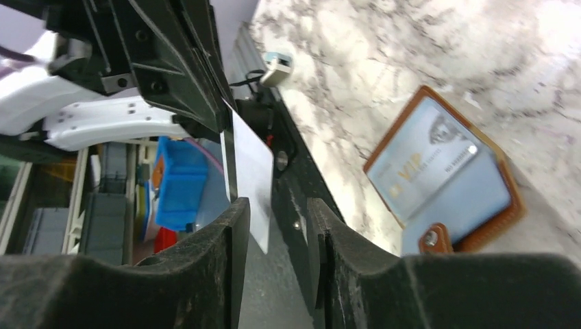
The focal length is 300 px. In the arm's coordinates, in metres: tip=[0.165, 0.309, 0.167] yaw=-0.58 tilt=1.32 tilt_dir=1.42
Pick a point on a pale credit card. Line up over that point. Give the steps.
Pale credit card: at (430, 150)
Where the gripper would land: (279, 203)
Gap right in the picture ~ -0.007 m, after correcting for the viewing angle (in raw pixels, the point is right of the landing spot)
Gap up in the picture ~ 0.048 m
Picture right, in the arm's axes = (cos(yaw), sin(yaw)) = (cos(-0.58), sin(-0.58)) = (0.836, -0.548)
Picture up, in the arm's axes = (-sin(yaw), cos(yaw)) = (0.548, 0.836)
Move = gap right * picture right + gap up * picture up = -0.007 * (0.836, -0.548) + 0.048 * (0.548, 0.836) = (0.020, 0.044) m
New position = tip + move = (0.165, 0.309) + (0.020, 0.044) = (0.185, 0.353) m
Distance to move = sqrt(0.020**2 + 0.044**2) = 0.048 m
Lined up already (within 0.02 m)? 0.048 >= 0.02, so no
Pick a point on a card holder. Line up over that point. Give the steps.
Card holder: at (436, 171)
Where the gripper would land: (279, 203)
Gap right in the picture ~ -0.004 m
Gap up in the picture ~ 0.031 m
Picture right, in the arm's axes = (cos(yaw), sin(yaw)) = (cos(-0.58), sin(-0.58)) = (0.836, -0.548)
Picture up, in the arm's axes = (-sin(yaw), cos(yaw)) = (0.548, 0.836)
Move = gap right * picture right + gap up * picture up = -0.004 * (0.836, -0.548) + 0.031 * (0.548, 0.836) = (0.014, 0.028) m
New position = tip + move = (0.165, 0.309) + (0.014, 0.028) = (0.179, 0.337) m
Distance to move = sqrt(0.014**2 + 0.028**2) = 0.031 m
Lined up already (within 0.02 m)? 0.031 >= 0.02, so no
